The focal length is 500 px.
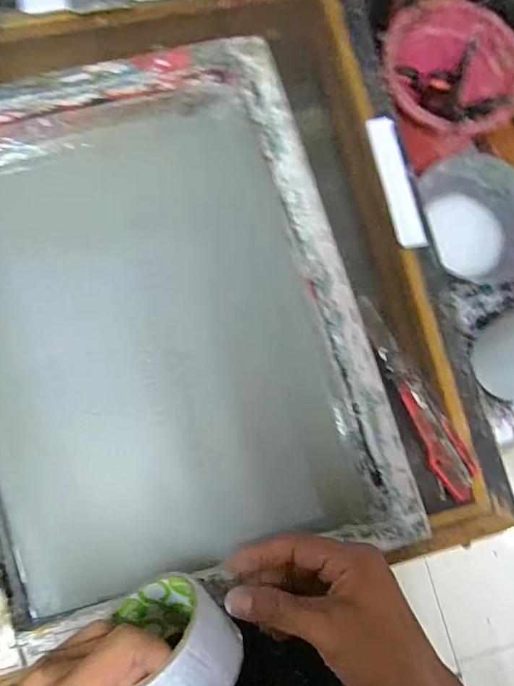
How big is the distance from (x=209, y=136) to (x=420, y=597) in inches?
49.76

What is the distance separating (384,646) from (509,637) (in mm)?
1329

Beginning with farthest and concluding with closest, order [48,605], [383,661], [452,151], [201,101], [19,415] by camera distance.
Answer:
1. [452,151]
2. [201,101]
3. [19,415]
4. [48,605]
5. [383,661]

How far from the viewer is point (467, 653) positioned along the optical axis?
4.010ft

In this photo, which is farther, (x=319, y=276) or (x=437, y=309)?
(x=437, y=309)

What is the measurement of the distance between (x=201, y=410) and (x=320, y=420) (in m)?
0.107

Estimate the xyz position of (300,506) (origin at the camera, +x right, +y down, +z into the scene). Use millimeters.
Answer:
(38, 147, 416)

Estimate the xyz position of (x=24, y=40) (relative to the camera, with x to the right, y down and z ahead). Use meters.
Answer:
(-0.224, -0.274, 0.531)

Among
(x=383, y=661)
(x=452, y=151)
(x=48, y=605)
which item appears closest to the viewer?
(x=383, y=661)

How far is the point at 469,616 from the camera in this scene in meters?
1.262

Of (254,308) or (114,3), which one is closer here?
(254,308)

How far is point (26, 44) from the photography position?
0.538 metres

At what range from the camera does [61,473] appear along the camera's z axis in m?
0.397

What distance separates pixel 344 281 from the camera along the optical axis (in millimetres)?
440

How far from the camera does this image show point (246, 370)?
45.5 centimetres

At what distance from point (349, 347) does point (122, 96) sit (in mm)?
282

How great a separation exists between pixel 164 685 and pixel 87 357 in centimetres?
27.8

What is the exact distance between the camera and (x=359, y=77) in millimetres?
561

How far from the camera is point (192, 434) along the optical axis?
428 mm

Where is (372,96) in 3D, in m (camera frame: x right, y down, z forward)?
(0.109, -0.226, 0.554)

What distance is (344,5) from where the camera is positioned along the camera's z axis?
572 mm

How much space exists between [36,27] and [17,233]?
0.683ft
